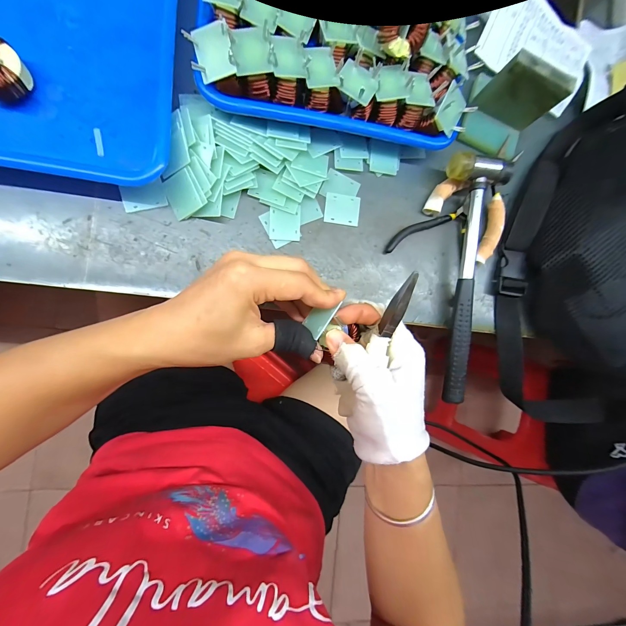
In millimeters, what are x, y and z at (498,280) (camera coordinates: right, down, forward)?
(204, -36, 303)

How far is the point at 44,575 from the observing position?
0.156 m

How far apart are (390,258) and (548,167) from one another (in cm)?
21.7

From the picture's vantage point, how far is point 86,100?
0.771 feet

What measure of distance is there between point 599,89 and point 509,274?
261 mm

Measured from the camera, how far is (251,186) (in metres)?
0.253

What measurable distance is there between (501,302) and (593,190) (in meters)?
0.136

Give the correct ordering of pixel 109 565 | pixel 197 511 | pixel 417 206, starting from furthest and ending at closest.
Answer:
1. pixel 417 206
2. pixel 197 511
3. pixel 109 565

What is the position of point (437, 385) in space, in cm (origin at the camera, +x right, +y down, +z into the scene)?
(48.9, 28.5, 108.3)

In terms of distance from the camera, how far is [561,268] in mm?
280

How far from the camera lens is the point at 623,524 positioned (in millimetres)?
510

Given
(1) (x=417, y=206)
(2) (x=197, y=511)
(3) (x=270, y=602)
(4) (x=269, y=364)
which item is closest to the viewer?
(3) (x=270, y=602)

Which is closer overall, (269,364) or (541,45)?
(541,45)

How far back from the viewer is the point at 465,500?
111.7cm

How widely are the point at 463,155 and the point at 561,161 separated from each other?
14.4 centimetres

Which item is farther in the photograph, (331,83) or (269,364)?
(269,364)

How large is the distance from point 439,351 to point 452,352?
2.830ft

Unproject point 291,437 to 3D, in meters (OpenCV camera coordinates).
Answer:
(-0.032, 0.185, 0.409)

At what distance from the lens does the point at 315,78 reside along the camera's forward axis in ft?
0.760

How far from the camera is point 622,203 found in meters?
0.268

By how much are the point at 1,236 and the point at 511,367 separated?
0.486 m

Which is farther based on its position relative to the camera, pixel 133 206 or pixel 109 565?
pixel 133 206

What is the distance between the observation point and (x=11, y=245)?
0.225 m
